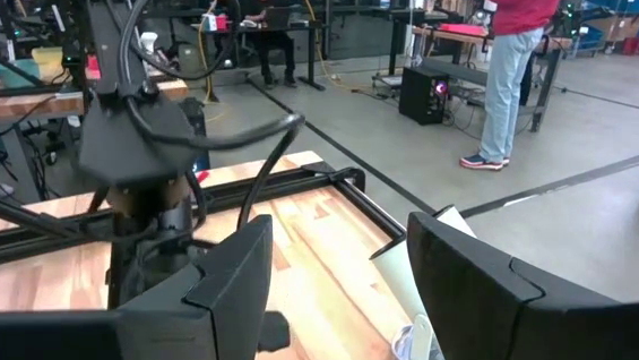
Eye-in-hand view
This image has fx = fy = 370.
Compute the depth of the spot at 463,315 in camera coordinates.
approx. 7.8 cm
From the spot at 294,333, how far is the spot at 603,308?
approx. 46.6 cm
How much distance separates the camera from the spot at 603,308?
approx. 4.5 cm
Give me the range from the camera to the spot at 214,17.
approx. 375.2 cm
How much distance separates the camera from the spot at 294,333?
approx. 47.0 cm
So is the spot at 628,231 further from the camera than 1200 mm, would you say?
yes
